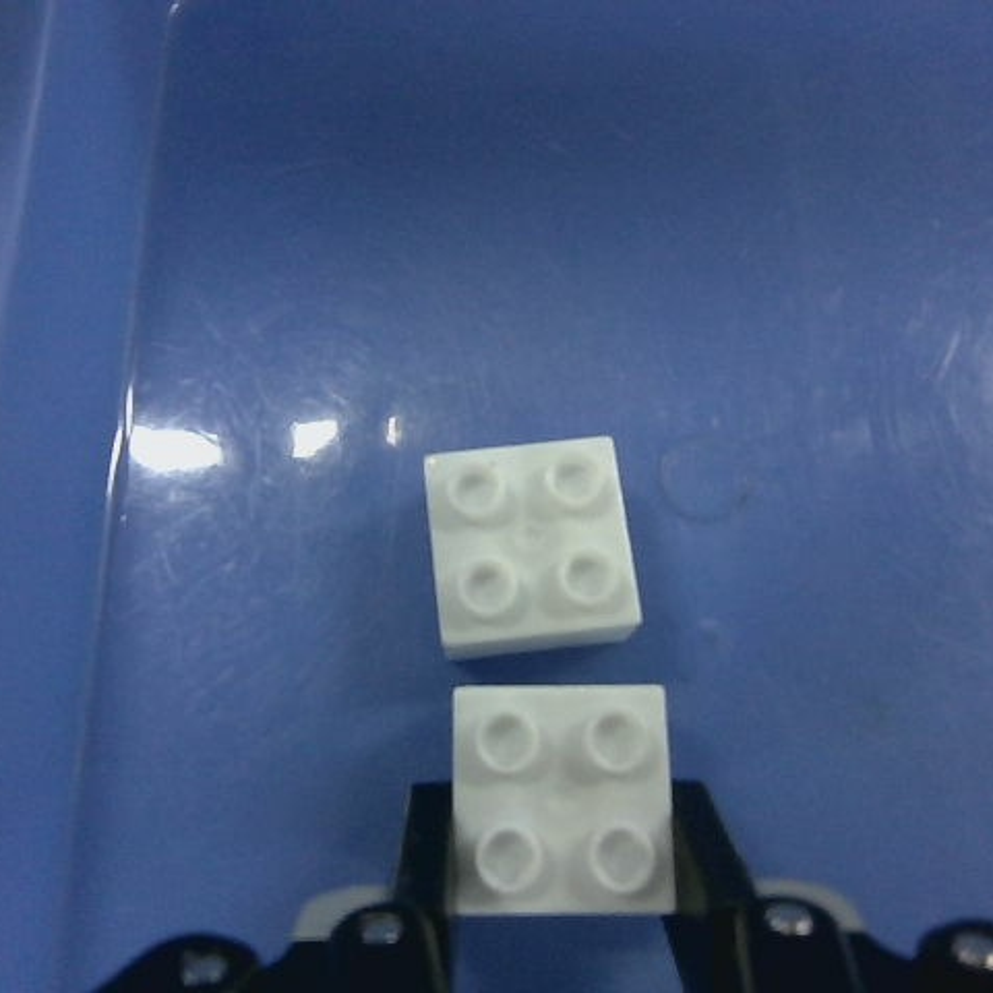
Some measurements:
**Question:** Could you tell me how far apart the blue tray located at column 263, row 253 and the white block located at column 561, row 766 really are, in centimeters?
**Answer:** 11.6

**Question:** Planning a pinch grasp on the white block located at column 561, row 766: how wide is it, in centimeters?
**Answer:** 3.1

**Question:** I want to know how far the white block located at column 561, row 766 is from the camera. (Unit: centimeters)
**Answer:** 13.8

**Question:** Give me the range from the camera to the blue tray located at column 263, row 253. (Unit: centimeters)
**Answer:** 19.0

